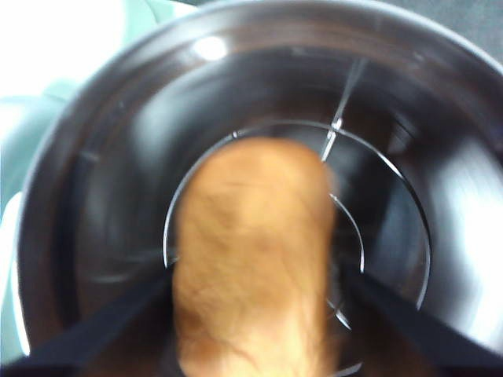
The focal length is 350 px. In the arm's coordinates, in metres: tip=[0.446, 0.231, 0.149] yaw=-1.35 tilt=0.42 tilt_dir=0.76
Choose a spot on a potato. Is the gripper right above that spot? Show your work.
Potato: at (249, 259)
Going straight down, the gripper lands at: (260, 272)
Offset right in the picture ≈ 0.003 m
Offset up in the picture ≈ 0.012 m
Picture right, in the arm's axes = (cos(yaw), sin(yaw)) = (cos(-1.35), sin(-1.35)) = (0.219, -0.976)
Picture up, in the arm's axes = (-sin(yaw), cos(yaw)) = (0.976, 0.219)
Move = offset right × picture right + offset up × picture up = 0.003 × (0.219, -0.976) + 0.012 × (0.976, 0.219) = (0.012, 0.000) m
Goal = tip + move = (0.446, 0.231) + (0.012, 0.000) = (0.458, 0.231) m
Distance to move = √(0.012² + 0.000²) = 0.012 m
Lined up (within 0.02 m)? 0.012 < 0.02, so yes
